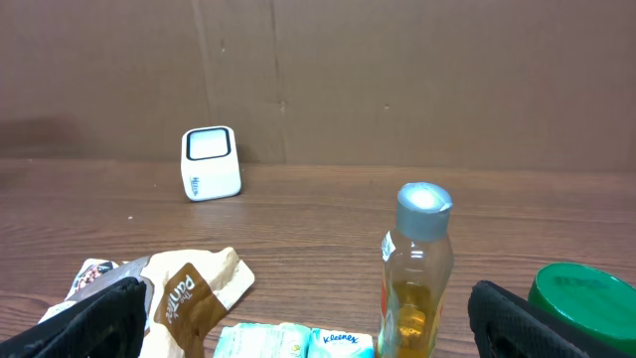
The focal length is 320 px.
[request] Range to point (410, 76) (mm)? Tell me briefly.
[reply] 544 mm.
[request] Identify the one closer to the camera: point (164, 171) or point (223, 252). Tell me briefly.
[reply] Point (223, 252), by the look of it.
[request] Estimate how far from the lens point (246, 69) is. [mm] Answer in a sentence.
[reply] I'd say 588 mm.
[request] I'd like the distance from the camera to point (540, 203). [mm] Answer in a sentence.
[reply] Its depth is about 477 mm.
